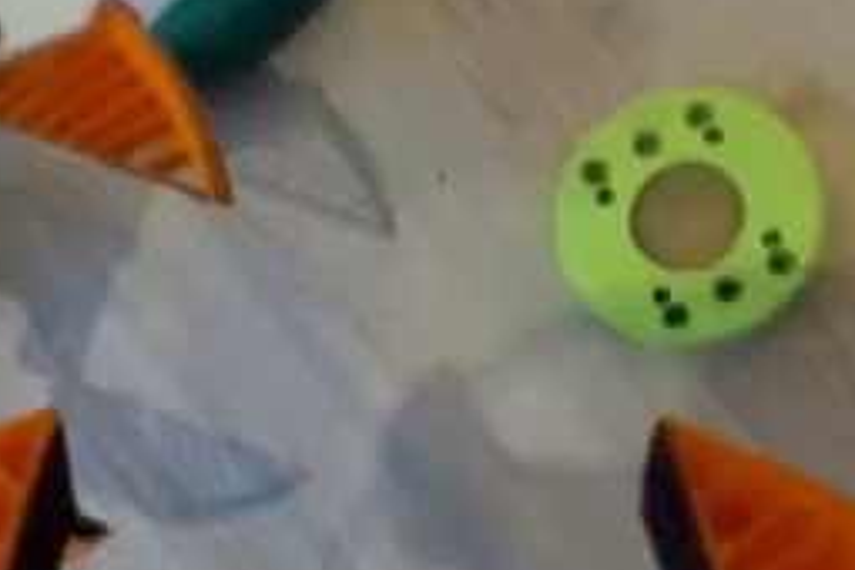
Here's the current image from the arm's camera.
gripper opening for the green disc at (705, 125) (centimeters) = 8.7
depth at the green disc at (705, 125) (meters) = 0.412
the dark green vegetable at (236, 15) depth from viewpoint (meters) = 0.435
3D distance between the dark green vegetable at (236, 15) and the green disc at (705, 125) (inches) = 6.6
